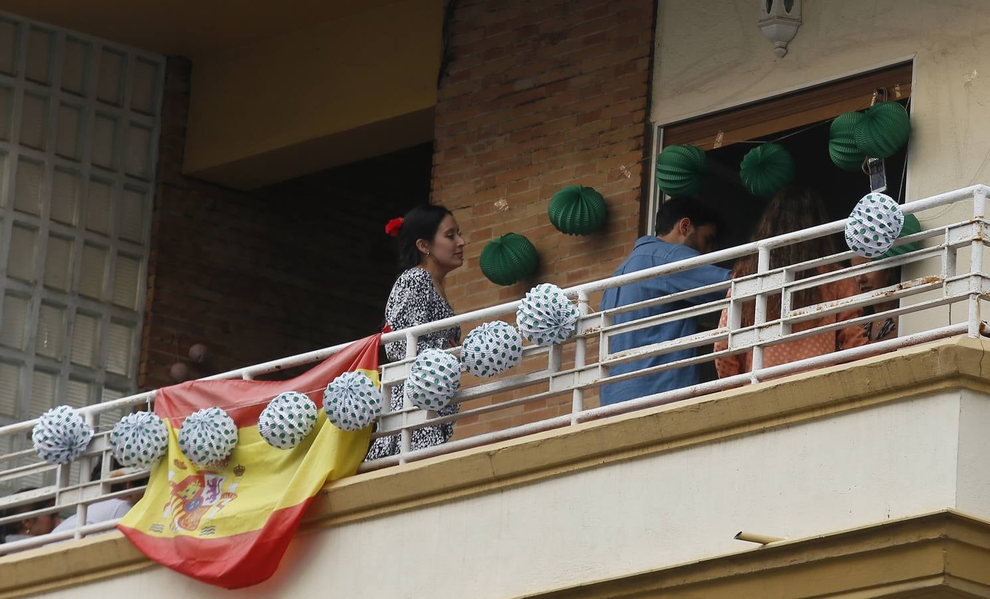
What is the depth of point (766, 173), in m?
18.932
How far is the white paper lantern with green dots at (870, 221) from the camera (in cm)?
1378.7
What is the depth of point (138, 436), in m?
17.837
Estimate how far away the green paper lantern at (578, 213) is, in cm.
2055.5
